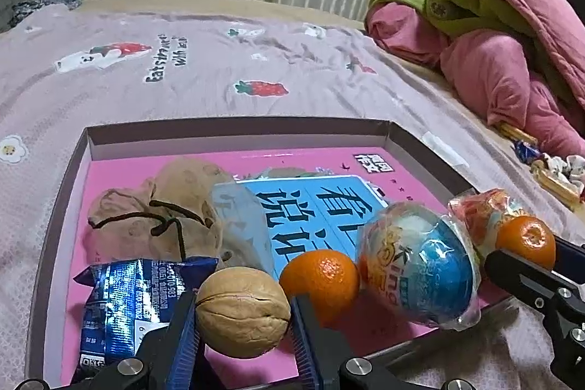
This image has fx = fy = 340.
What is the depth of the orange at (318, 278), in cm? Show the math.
Physical span ~ 3.3 cm
Endpoints: (293, 259), (351, 302)
Span in the image = sqrt((351 - 293)**2 + (302 - 259)**2) = 72 px
Depth = focal length * physical span / span in the image = 340 * 3.3 / 72 = 15.6 cm
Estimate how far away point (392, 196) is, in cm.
26.5
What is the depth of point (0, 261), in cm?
17.0
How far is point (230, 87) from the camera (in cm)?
41.9
